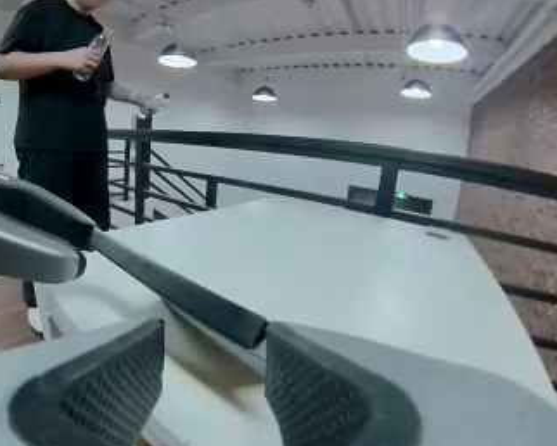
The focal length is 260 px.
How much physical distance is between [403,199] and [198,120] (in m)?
4.948

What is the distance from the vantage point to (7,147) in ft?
6.639

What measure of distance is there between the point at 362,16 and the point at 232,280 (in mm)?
4320

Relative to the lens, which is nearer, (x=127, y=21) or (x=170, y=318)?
(x=170, y=318)

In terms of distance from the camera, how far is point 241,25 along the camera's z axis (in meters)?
3.480

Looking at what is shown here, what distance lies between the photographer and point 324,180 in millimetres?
5840

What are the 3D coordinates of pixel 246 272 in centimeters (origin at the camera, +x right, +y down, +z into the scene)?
(-4.3, 6.9, 36.0)

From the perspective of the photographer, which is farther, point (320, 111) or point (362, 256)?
point (320, 111)

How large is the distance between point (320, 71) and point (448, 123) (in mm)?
2976

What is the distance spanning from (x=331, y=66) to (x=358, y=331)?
20.796ft

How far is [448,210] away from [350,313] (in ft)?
21.673

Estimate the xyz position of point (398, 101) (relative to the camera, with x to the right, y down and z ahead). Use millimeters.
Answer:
(2665, -2490, 5199)

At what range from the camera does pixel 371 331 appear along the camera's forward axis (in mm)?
277

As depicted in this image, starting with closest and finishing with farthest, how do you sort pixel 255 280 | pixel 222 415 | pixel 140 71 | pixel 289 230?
pixel 222 415
pixel 255 280
pixel 289 230
pixel 140 71

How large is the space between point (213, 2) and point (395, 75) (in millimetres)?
4175

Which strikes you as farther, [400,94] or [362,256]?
[400,94]

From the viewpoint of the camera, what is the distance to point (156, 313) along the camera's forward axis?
23.8 centimetres

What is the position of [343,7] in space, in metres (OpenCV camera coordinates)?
(1.044, -2.857, 2.928)

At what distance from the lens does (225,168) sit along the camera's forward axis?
229.42 inches

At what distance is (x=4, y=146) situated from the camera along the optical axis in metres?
1.980

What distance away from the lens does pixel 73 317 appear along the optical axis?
19.2cm

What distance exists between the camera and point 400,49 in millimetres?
3623

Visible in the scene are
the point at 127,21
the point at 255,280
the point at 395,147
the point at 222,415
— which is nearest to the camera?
the point at 222,415
